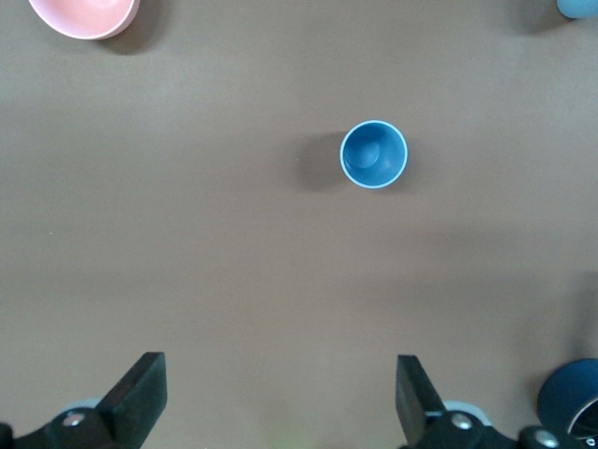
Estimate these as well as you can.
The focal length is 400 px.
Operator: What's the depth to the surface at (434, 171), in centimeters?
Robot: 56.0 centimeters.
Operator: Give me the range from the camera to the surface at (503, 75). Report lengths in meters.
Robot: It's 0.526 meters away.
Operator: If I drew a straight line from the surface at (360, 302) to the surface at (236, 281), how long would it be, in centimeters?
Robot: 19.5 centimeters
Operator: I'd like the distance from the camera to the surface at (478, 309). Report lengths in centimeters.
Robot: 60.7 centimeters.
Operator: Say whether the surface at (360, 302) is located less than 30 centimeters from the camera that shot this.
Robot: no
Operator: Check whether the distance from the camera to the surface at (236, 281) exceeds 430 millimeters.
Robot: yes
